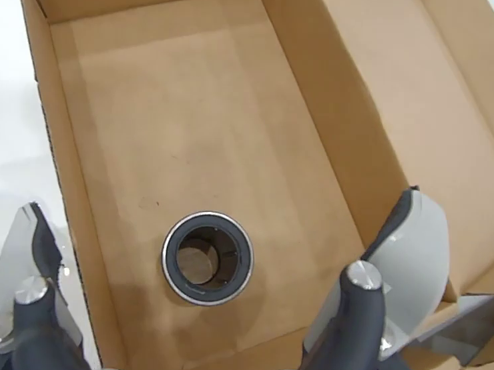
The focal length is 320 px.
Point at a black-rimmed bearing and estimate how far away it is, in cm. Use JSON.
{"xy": [209, 258], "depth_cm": 23.7}
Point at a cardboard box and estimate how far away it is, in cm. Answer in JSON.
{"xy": [268, 75], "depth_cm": 28.8}
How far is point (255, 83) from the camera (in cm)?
28.4
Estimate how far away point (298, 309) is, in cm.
23.9
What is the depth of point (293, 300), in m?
0.240
